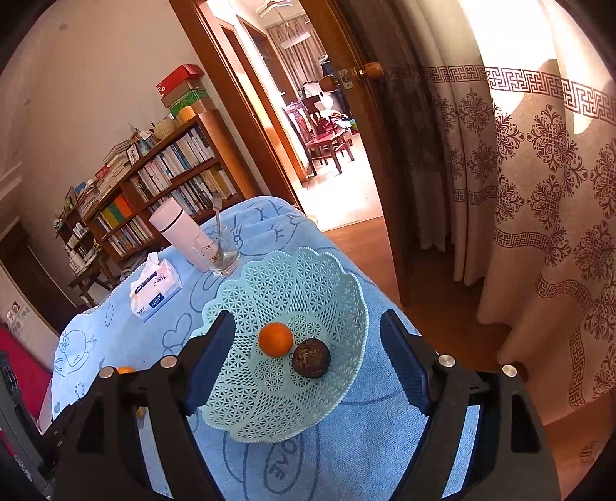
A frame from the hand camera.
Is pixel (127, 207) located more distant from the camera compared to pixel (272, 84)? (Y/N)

N

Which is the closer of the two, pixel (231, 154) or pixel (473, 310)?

Pixel (473, 310)

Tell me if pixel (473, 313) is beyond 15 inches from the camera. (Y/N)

Y

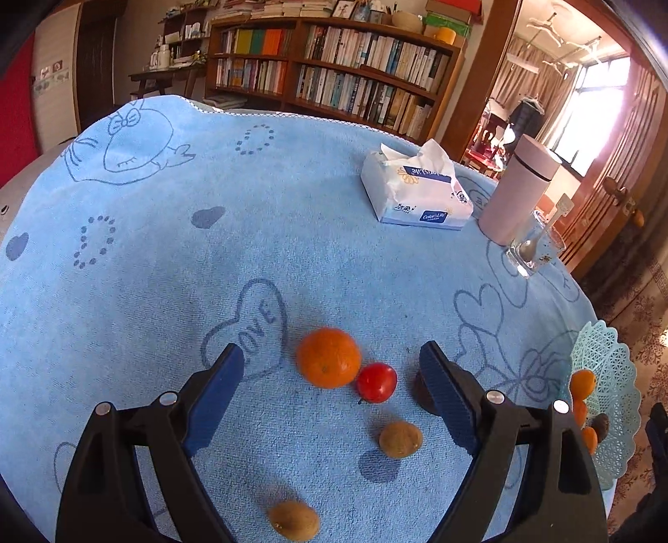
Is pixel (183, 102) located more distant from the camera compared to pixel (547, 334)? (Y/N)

Y

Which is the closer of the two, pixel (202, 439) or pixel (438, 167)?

Pixel (202, 439)

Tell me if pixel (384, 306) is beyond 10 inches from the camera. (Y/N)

N

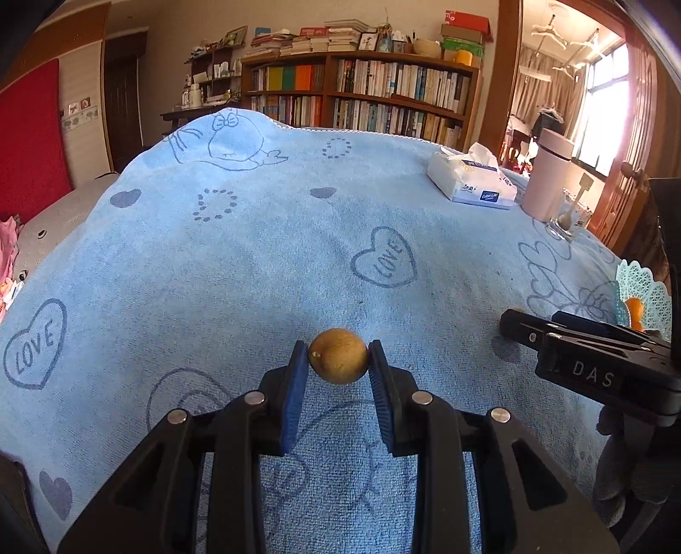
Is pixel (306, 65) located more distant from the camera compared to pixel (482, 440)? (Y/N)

Y

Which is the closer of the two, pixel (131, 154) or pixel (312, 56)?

Pixel (312, 56)

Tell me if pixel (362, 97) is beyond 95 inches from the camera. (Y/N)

N

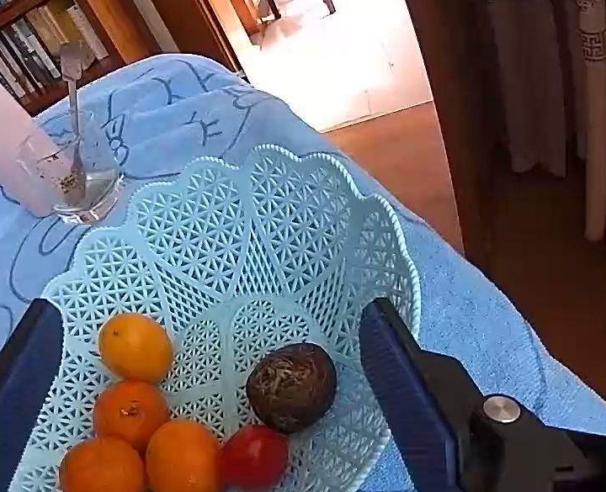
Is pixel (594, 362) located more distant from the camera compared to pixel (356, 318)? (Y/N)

Y

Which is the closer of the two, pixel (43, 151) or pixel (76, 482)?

Pixel (76, 482)

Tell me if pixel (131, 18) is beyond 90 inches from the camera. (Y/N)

N

